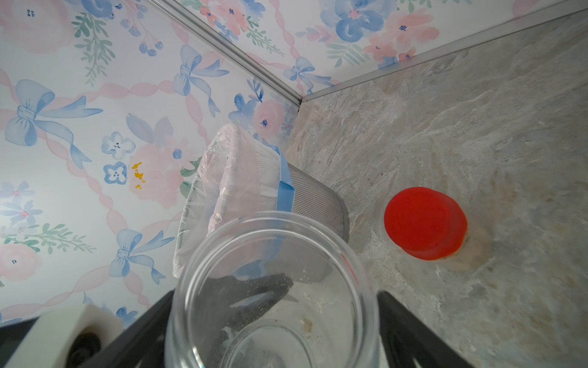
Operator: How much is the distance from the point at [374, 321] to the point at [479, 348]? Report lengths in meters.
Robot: Roughly 0.279 meters in a straight line.
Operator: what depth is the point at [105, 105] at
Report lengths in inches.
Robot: Close to 21.8 inches.
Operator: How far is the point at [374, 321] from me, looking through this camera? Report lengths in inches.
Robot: Close to 3.2 inches.
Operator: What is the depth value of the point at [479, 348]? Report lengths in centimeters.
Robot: About 23.8 centimeters from the camera.
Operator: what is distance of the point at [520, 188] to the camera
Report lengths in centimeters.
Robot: Roughly 25.2 centimeters from the viewpoint.
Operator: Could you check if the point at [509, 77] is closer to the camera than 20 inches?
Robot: yes
